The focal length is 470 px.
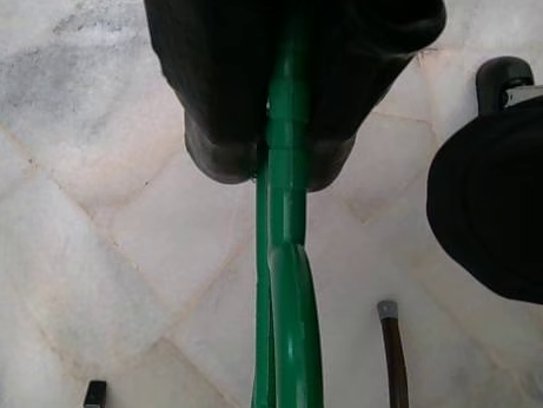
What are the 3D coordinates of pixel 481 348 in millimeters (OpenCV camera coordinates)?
(283, 196, 634)

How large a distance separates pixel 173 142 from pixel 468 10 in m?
0.421

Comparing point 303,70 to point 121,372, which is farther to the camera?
point 121,372

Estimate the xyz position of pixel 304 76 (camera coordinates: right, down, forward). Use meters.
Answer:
(0.005, -0.018, 0.066)

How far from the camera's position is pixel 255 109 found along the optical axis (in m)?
0.069

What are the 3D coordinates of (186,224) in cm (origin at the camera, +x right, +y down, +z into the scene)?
(-11.3, 2.8, 62.0)

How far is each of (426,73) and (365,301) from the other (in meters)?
0.309

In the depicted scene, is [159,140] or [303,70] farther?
[159,140]

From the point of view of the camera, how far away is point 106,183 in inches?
24.27

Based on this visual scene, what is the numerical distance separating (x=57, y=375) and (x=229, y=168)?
647 millimetres

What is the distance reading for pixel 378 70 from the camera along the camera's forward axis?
2.61 inches

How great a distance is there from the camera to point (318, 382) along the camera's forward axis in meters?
0.061

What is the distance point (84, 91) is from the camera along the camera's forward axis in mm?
613

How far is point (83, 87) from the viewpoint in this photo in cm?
61.3

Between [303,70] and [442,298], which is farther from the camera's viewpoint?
[442,298]

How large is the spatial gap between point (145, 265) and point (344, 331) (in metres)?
0.280

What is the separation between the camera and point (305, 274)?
0.213ft

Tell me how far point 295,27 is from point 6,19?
0.686 meters

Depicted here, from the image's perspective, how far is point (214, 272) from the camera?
62.0 centimetres

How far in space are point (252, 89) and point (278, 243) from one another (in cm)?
2.2

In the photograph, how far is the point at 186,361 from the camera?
61.8 centimetres
